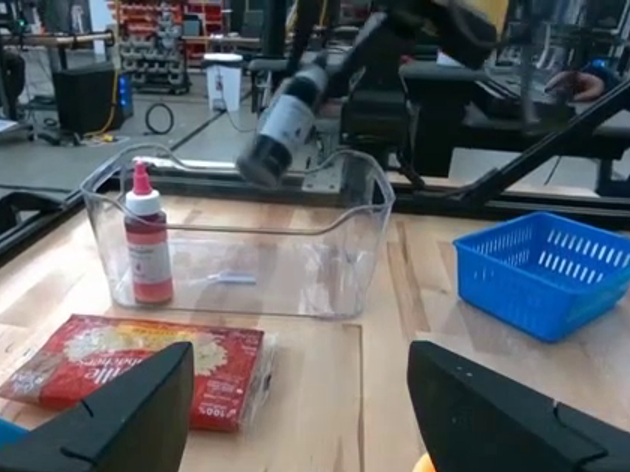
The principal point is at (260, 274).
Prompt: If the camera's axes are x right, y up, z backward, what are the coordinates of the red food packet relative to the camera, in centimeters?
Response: (-11.6, -5.1, -34.5)

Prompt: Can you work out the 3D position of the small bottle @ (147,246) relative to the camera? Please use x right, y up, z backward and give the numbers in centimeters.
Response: (-9.0, 2.2, -38.9)

